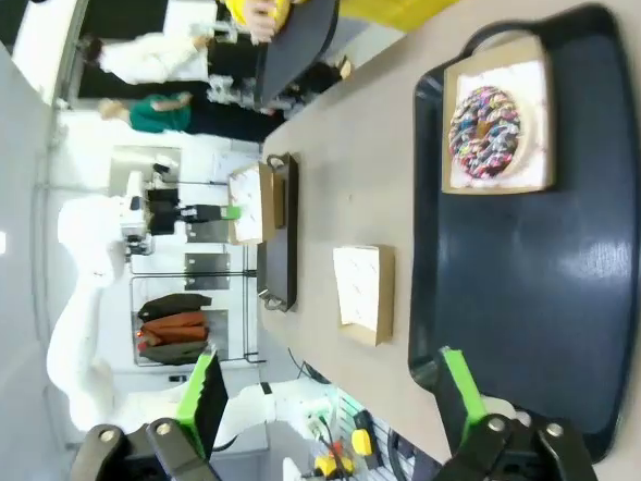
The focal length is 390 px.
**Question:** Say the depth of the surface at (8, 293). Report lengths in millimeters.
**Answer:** 2627 millimeters

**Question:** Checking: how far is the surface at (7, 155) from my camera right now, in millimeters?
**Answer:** 2591 millimeters

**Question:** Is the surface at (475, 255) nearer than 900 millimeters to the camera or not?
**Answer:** Yep

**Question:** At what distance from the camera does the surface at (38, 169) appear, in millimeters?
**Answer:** 3398 millimeters

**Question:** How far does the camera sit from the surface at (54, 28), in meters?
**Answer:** 3.161 meters

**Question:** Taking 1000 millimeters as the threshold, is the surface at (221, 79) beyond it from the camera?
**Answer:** Yep

